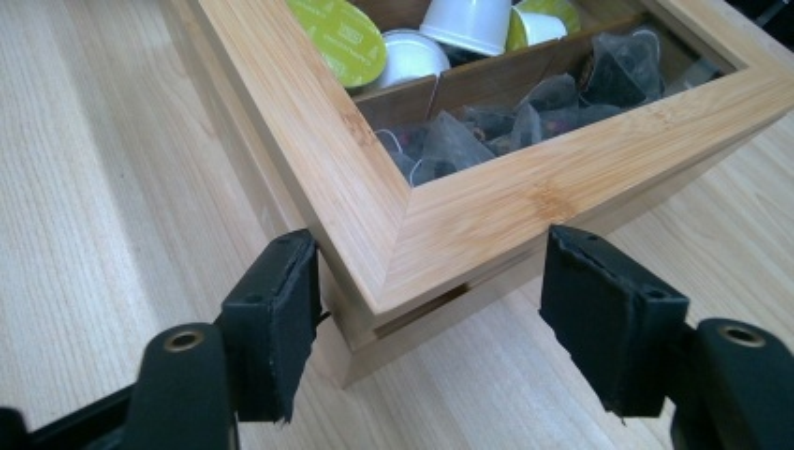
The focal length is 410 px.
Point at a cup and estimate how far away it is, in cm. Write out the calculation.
Position in the image: (465, 23)
Endpoints: (420, 28), (506, 28)
Apparent span = 506 - 420 = 86 px
Physical span ≈ 4.3 cm
Depth = focal length · physical span / apparent span = 410 · 4.3 / 86 = 20.5 cm
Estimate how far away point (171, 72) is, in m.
0.235
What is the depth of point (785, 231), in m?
0.257
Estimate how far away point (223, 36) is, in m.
0.108
